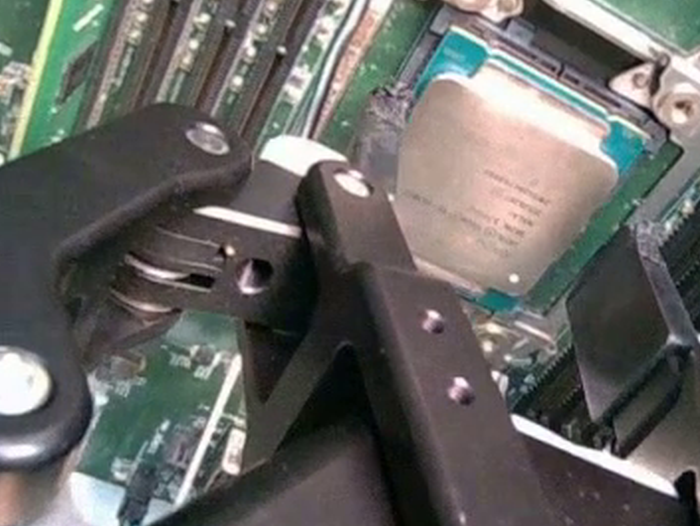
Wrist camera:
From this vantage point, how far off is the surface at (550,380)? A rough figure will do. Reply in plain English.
Somewhere near 194 mm.
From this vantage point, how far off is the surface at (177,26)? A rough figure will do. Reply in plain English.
Somewhere near 146 mm.
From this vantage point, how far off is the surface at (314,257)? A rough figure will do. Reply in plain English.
Somewhere near 104 mm.
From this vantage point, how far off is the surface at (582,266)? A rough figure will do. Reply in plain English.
Somewhere near 173 mm.
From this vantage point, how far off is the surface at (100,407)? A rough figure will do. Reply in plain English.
Somewhere near 218 mm.
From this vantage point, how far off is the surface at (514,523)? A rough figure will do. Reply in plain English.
Somewhere near 64 mm.
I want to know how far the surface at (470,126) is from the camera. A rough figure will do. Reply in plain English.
Roughly 148 mm.
